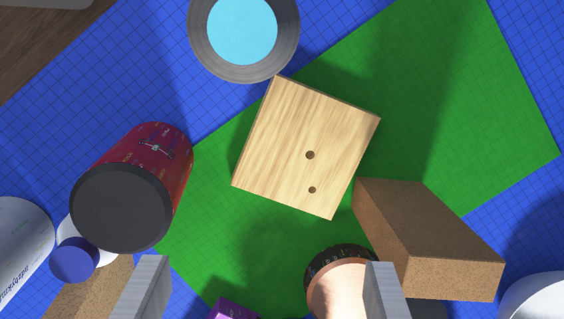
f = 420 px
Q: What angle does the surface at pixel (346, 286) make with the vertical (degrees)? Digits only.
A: 90
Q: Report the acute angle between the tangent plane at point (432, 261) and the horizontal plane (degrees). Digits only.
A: 1
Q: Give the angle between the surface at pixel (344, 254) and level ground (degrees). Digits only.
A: 90
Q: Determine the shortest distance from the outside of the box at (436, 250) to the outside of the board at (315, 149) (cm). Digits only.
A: 1
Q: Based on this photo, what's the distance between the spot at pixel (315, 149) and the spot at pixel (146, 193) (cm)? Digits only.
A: 16
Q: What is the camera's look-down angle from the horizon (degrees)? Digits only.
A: 71
